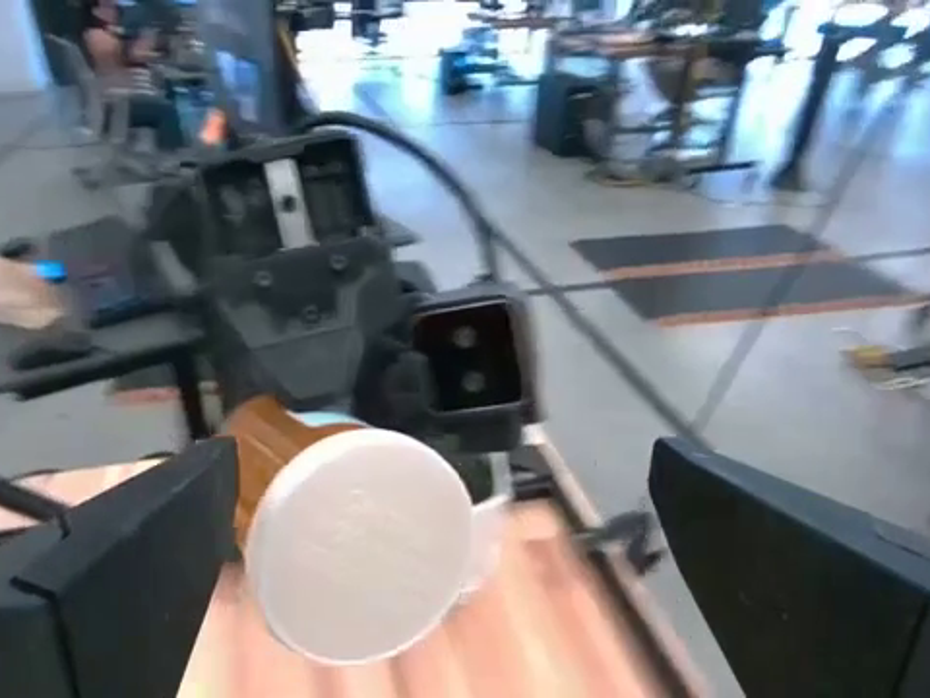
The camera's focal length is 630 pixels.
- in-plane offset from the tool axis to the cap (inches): left by 0.7, down by 0.6
